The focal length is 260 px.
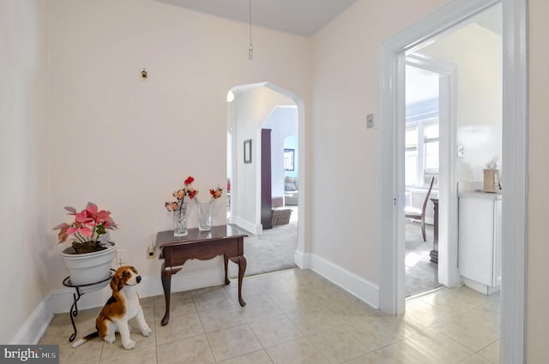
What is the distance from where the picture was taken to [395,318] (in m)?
1.99

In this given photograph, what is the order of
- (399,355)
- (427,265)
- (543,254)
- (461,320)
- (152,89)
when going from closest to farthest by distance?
(543,254), (399,355), (461,320), (152,89), (427,265)

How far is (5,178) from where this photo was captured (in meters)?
1.41

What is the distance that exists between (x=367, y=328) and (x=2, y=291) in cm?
221

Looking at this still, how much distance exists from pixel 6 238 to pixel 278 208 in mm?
4399

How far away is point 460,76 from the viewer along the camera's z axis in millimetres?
2588

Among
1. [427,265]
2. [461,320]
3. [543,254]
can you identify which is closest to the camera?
[543,254]

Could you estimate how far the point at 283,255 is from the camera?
3.47 m

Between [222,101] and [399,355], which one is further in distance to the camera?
[222,101]

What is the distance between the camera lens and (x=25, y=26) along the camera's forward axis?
1652mm

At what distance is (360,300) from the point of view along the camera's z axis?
7.42 ft

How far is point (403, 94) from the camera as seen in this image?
2.05 m

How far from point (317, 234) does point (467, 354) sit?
158cm

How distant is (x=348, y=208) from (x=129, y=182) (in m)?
2.02

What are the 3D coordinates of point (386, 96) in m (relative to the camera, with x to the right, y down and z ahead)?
(0.89, -0.68, 2.05)

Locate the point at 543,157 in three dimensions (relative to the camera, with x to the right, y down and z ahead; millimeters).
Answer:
(1291, -119, 1231)

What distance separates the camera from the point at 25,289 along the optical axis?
5.31 ft

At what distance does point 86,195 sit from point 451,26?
9.74 ft

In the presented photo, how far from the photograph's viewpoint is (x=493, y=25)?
2.63m

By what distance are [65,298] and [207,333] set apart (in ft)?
4.09

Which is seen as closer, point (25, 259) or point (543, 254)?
point (543, 254)

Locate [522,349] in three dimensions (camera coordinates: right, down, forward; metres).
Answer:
(1.24, 0.84, 1.29)

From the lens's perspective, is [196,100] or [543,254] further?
[196,100]
